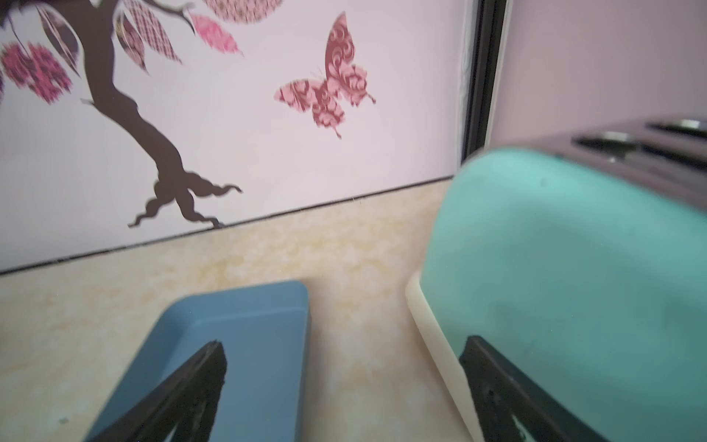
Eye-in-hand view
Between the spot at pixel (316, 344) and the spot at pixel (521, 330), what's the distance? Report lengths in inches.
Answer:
8.0 inches.
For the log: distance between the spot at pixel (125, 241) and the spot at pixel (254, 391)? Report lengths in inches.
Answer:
19.4 inches.
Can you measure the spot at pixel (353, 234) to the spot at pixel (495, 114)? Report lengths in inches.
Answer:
13.7 inches.
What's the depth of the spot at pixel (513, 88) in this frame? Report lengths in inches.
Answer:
16.6 inches.
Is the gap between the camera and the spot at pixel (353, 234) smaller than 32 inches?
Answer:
Yes.
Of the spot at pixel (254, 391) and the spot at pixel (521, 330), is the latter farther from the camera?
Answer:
No.
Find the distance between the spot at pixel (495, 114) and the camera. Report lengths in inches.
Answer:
18.5 inches.
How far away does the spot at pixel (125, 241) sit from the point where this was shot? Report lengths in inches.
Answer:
21.1 inches.
